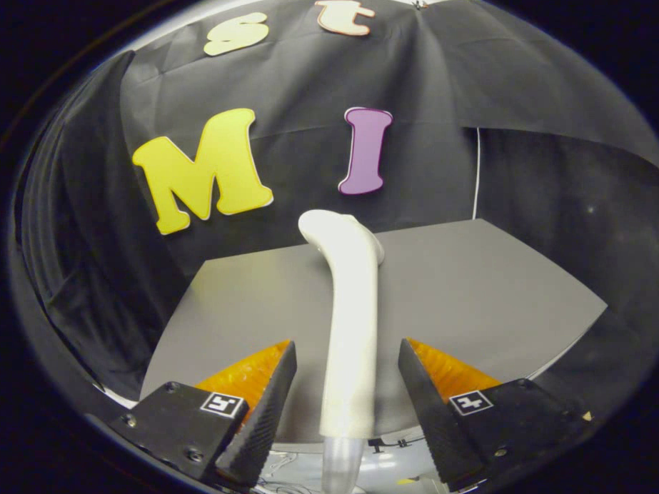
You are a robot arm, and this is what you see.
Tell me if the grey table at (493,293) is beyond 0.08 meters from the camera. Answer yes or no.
yes
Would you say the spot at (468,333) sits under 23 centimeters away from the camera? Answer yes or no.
yes
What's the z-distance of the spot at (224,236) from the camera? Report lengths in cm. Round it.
About 57 centimeters.
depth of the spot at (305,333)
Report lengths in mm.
Looks like 181 millimeters.
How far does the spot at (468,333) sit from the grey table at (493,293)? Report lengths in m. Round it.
0.07 meters
